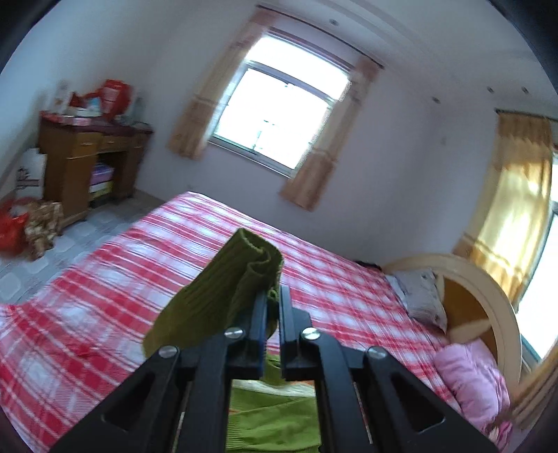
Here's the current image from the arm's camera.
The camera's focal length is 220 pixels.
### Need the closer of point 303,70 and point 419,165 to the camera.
Point 303,70

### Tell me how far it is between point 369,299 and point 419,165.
1.96 m

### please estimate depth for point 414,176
2.04 m

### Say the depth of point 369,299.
1.04 m

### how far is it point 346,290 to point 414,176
1.94 m

